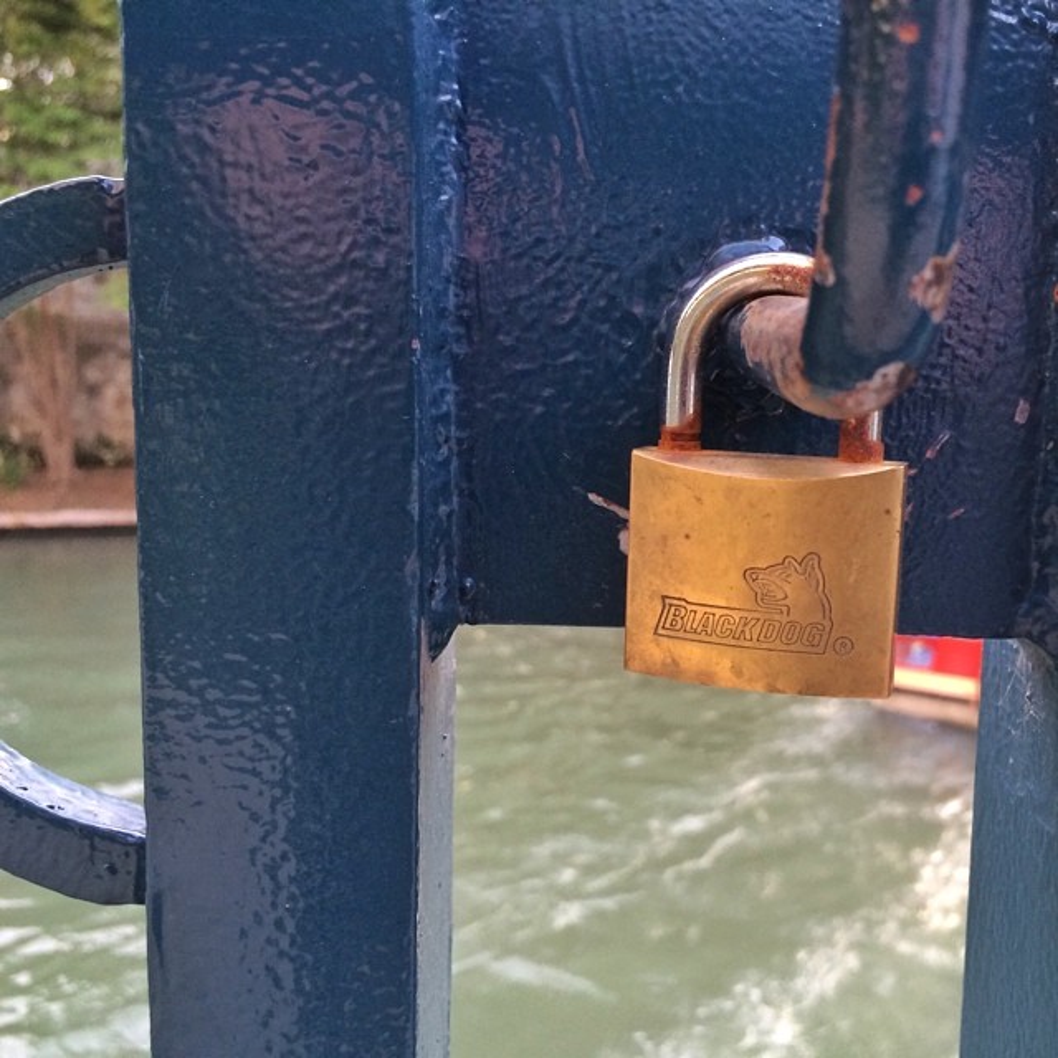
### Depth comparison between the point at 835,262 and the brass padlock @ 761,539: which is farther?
the brass padlock @ 761,539

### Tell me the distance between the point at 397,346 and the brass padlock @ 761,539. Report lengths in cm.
They're about 6 centimeters apart.

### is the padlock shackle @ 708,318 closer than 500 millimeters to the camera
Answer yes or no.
yes

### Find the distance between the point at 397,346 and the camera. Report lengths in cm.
About 25 centimeters from the camera.

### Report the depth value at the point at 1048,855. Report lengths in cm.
Somewhere near 29 centimeters.

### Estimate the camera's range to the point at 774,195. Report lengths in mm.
That's 265 millimeters.

